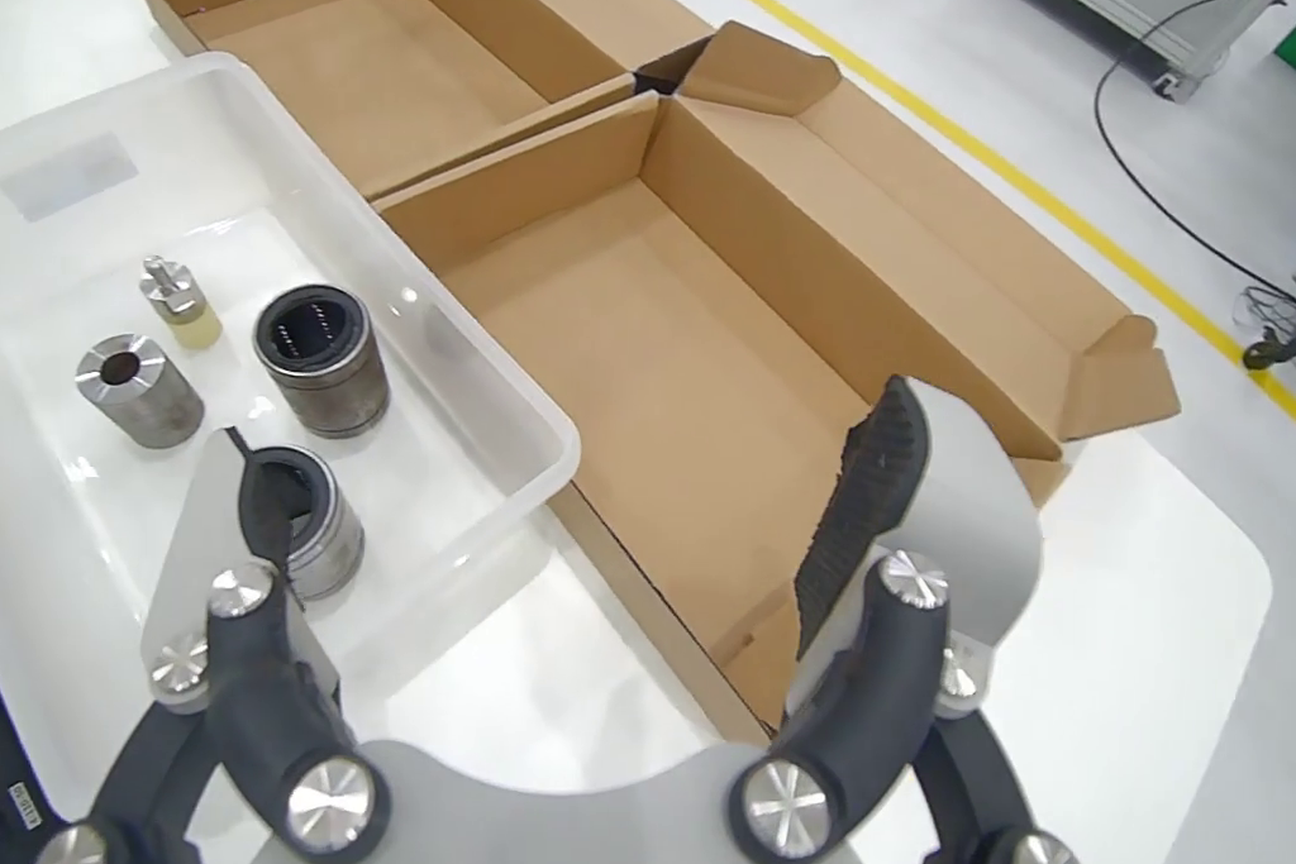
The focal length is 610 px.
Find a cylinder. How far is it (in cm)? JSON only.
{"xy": [127, 376], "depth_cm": 28.6}
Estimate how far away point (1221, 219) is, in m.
1.720
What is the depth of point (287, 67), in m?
0.455
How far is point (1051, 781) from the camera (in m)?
0.293
